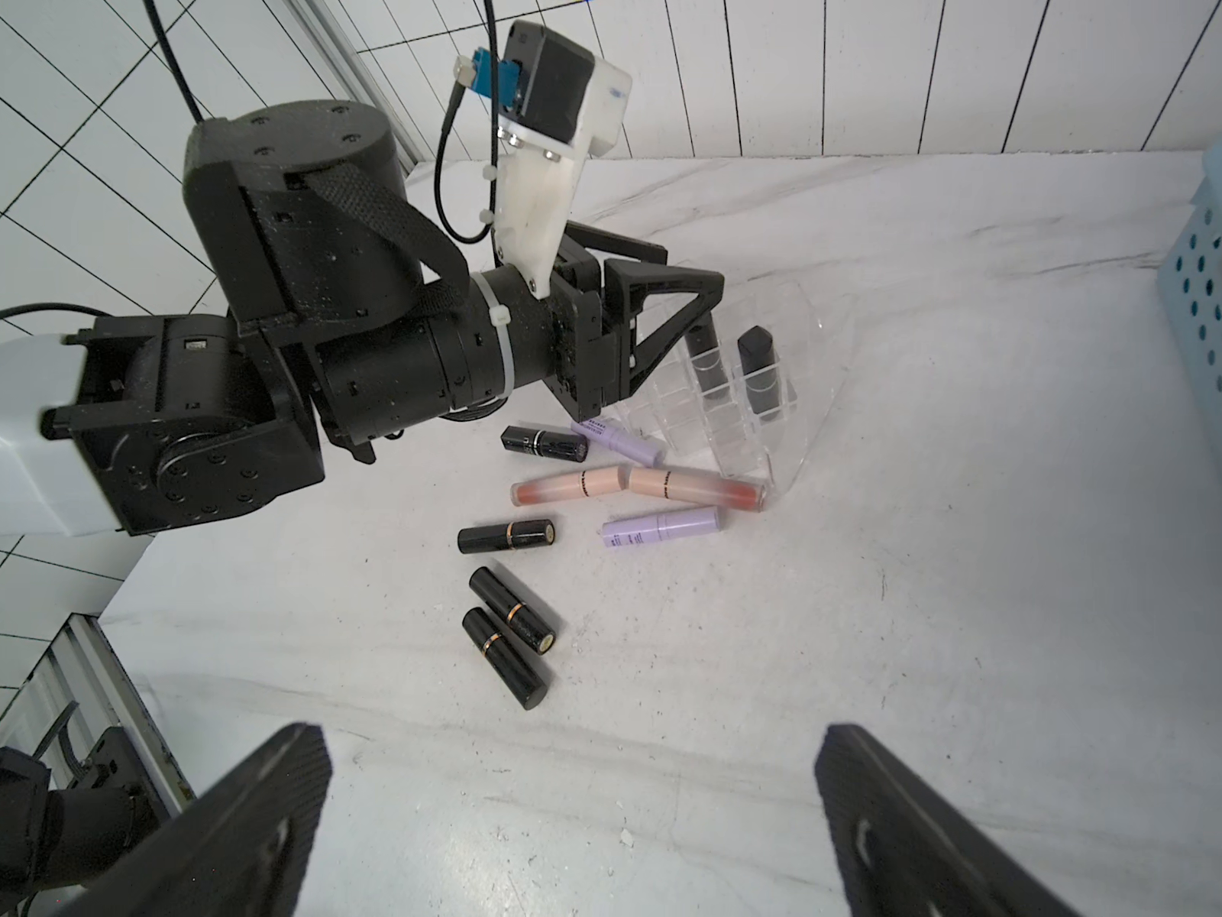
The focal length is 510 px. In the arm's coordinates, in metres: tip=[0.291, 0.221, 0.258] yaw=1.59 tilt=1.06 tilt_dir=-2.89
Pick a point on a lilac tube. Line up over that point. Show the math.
Lilac tube: pixel (665, 526)
Spot straight below the gripper: (735, 785)
Error right in the image ~ -0.022 m
Error up in the image ~ 0.142 m
Image right, in the arm's axes = (cos(yaw), sin(yaw)) = (cos(1.59), sin(1.59)) = (-0.019, 1.000)
Image up, in the arm's axes = (-sin(yaw), cos(yaw)) = (-1.000, -0.019)
Move = error right * image right + error up * image up = -0.022 * (-0.019, 1.000) + 0.142 * (-1.000, -0.019) = (-0.142, -0.025) m
New position = tip + move = (0.291, 0.221) + (-0.142, -0.025) = (0.149, 0.196) m
Length of the move = sqrt((-0.142)**2 + (-0.025)**2) = 0.144 m
Already lined up (within 0.02 m)? 0.144 >= 0.02, so no
